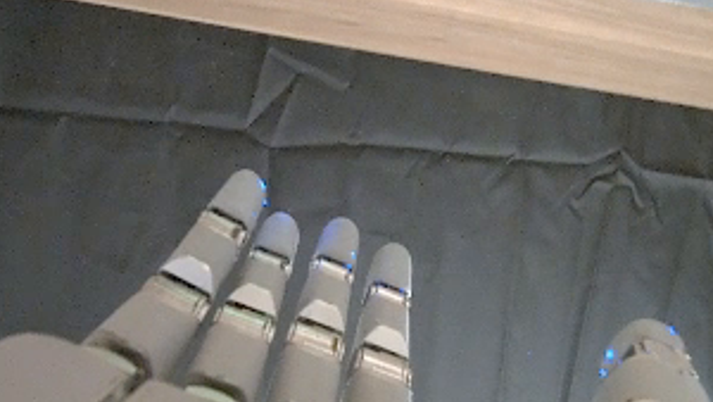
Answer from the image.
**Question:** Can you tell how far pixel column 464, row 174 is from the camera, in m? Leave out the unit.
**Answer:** 0.620

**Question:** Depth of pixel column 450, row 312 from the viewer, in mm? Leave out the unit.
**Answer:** 629

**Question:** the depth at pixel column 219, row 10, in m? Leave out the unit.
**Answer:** 0.510

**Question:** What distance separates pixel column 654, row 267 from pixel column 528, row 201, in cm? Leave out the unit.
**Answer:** 17.6

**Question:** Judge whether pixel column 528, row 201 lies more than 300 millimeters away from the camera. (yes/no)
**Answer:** Yes.

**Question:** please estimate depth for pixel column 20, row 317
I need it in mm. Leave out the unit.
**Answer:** 597

